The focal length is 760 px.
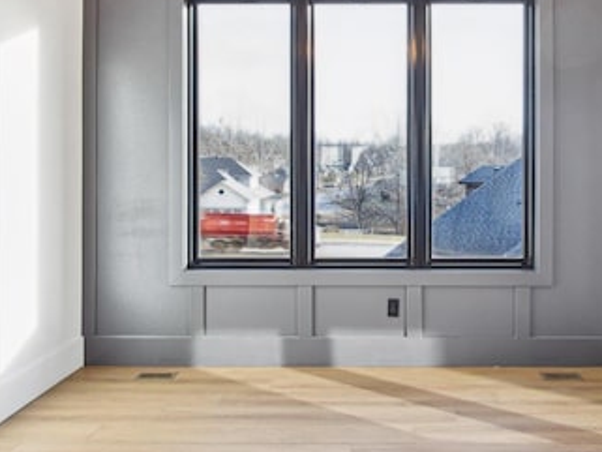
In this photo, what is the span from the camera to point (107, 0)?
4799 millimetres

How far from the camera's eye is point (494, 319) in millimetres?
4741

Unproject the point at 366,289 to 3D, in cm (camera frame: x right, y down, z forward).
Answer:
(42, 40, 482)

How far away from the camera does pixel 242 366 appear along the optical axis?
487cm

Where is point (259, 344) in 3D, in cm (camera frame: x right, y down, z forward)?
(-25, 73, 486)

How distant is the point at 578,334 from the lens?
469 centimetres

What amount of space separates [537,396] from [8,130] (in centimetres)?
310

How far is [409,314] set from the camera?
479cm

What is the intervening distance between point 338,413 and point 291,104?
198 cm

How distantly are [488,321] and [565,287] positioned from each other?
0.53 m

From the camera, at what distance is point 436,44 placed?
475 cm

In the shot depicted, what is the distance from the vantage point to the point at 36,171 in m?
4.26

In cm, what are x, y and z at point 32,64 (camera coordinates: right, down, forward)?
(-144, -88, 419)

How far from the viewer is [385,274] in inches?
188

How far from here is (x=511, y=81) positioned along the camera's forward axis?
15.5 ft

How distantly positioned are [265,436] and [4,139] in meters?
1.94

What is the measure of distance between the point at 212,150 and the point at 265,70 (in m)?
0.62

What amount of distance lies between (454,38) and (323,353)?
2175 millimetres
